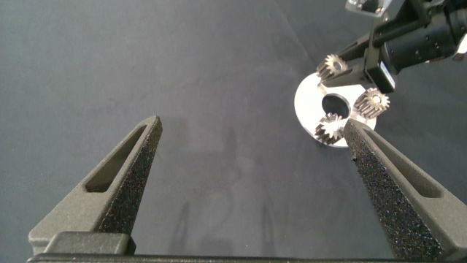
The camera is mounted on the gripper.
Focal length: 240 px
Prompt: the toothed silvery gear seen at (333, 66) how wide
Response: 3.9 centimetres

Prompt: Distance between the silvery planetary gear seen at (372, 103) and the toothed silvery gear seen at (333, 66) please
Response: 7.6 centimetres

